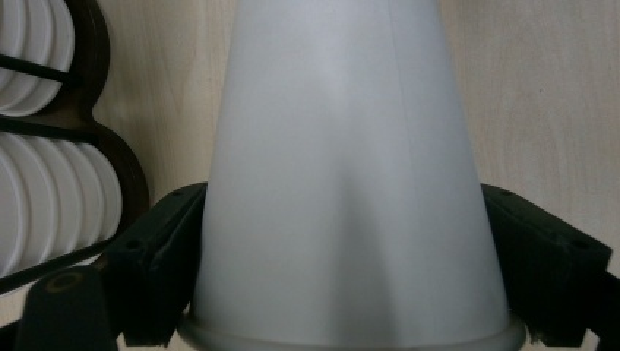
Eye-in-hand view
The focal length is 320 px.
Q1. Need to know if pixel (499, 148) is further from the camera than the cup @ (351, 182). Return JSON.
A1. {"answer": true}

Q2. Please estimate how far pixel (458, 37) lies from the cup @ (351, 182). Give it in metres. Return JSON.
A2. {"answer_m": 0.15}

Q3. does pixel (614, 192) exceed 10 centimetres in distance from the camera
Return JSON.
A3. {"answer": true}

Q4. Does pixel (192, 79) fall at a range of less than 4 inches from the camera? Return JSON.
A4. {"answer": false}

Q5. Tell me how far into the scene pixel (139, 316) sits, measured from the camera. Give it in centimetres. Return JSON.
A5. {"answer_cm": 7}

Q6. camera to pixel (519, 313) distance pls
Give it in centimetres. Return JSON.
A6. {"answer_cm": 7}

